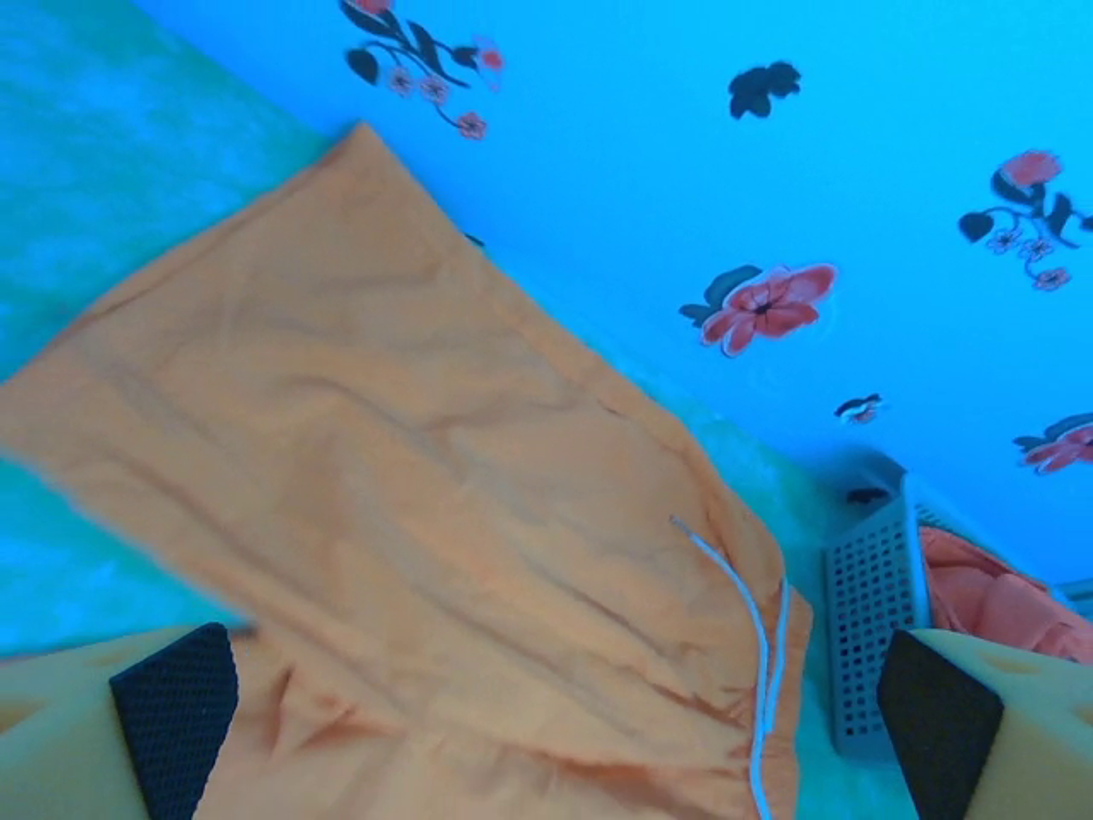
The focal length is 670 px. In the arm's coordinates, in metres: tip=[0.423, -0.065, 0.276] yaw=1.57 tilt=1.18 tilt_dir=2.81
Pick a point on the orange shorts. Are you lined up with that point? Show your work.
Orange shorts: pixel (429, 515)
Spot straight below the gripper: (159, 742)
Error right in the picture ≈ 0.108 m
Error up in the picture ≈ 0.129 m
Picture right, in the arm's axes = (cos(yaw), sin(yaw)) = (cos(1.57), sin(1.57)) = (0.001, 1.000)
Picture up, in the arm's axes = (-sin(yaw), cos(yaw)) = (-1.000, 0.001)
Move = error right × picture right + error up × picture up = 0.108 × (0.001, 1.000) + 0.129 × (-1.000, 0.001) = (-0.129, 0.108) m
Goal = tip + move = (0.423, -0.065) + (-0.129, 0.108) = (0.294, 0.043) m
Length of the move = √((-0.129)² + 0.108²) = 0.168 m
Lined up (within 0.02 m)? 0.168 ≥ 0.02, so no
